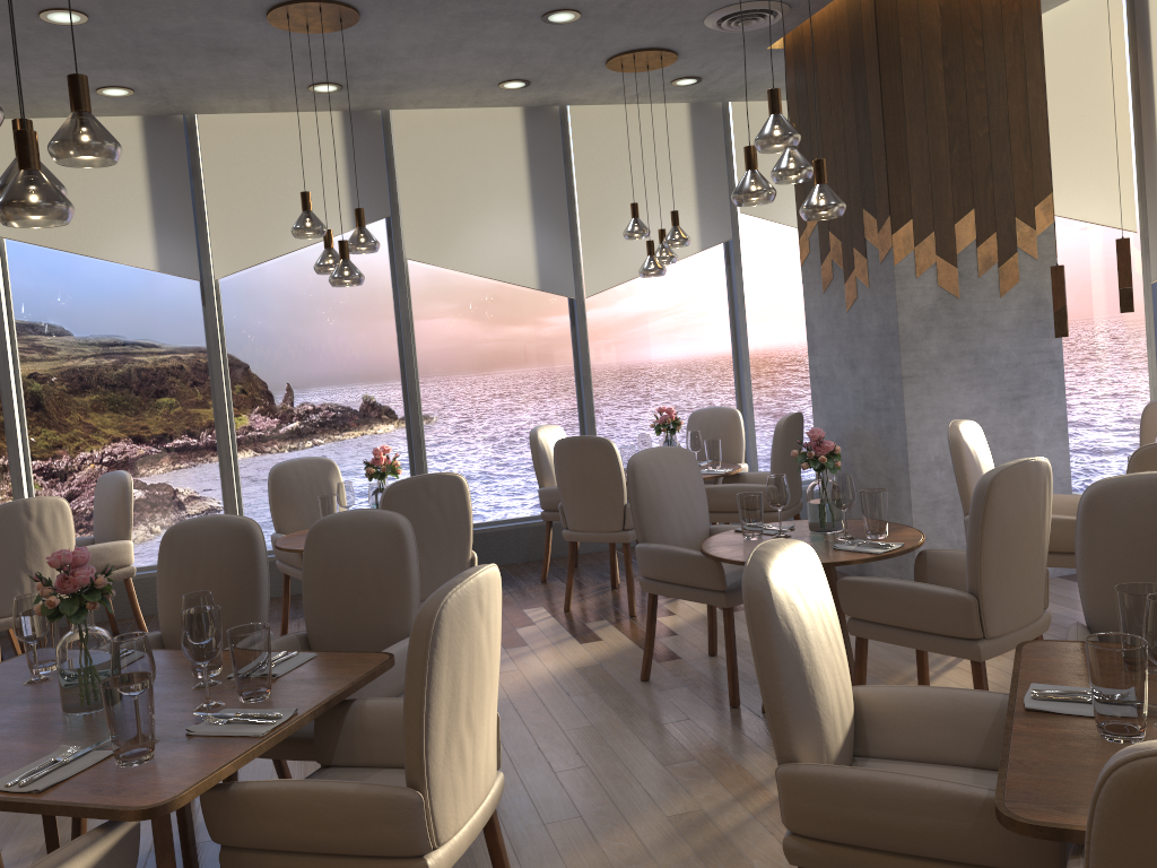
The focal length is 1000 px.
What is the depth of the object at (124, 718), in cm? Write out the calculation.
Endpoints: (124, 673), (138, 765)
Physical size: about 19.9 cm
Size in pixels = sqrt((138 - 124)^2 + (765 - 673)^2) = 93 px
Distance = focal length * physical size / size in pixels = 1000 * 19.9 / 93 = 214.0 cm
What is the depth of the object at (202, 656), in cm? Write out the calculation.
Endpoints: (199, 604), (204, 715)
Physical size: about 27.2 cm
Size in pixels = sqrt((204 - 199)^2 + (715 - 604)^2) = 111 px
Distance = focal length * physical size / size in pixels = 1000 * 27.2 / 111 = 245.0 cm
